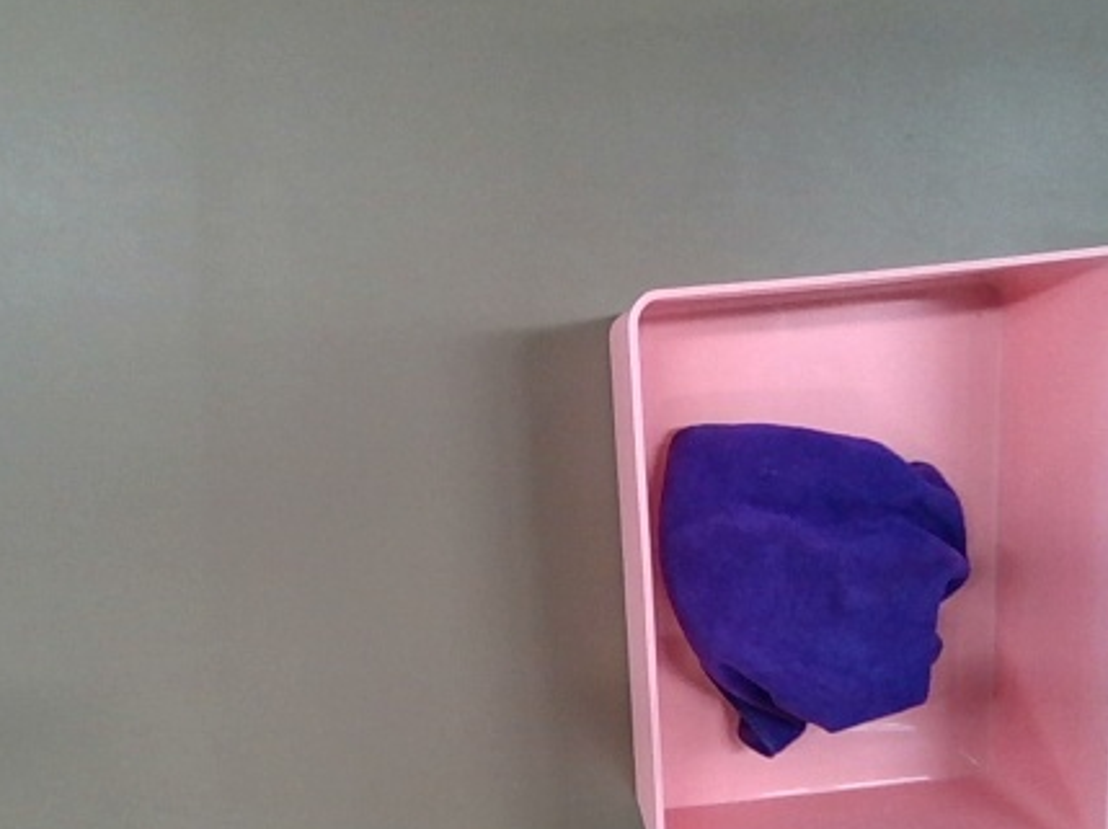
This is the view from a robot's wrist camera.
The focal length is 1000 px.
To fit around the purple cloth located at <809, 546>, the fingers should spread 6.3 in.
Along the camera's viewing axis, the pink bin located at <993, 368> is 22.4 in out.
